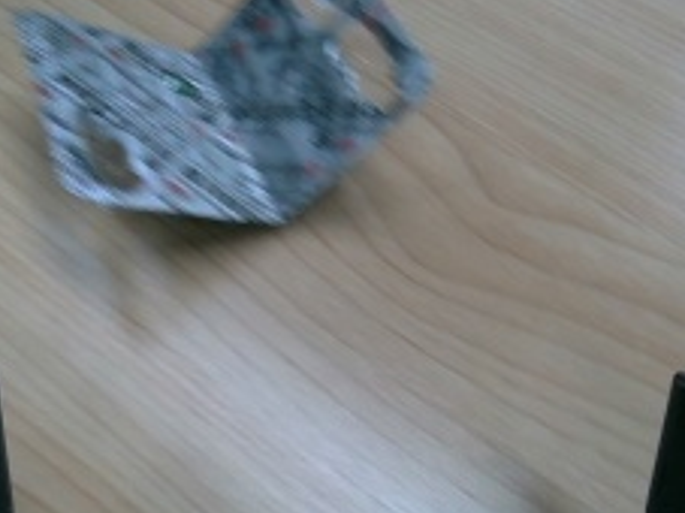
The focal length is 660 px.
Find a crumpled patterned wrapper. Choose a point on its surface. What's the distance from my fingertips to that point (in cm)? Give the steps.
Where the fingertips would meet: pixel (319, 393), depth ≈ 11.2 cm
Crumpled patterned wrapper: pixel (224, 110), depth ≈ 14.7 cm
Ahead = object depth - fingertip depth = 14.7 - 11.2 = 3.5 cm
Right of the fingertips ≈ -1.8 cm
Down from the fingertips ≈ -6.2 cm
Straight-line distance = √(ahead² + right² + down²) = √(3.5² + (-1.8)² + (-6.2)²) = 7.3 cm
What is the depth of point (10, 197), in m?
0.141
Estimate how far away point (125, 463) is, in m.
0.114
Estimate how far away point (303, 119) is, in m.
0.134
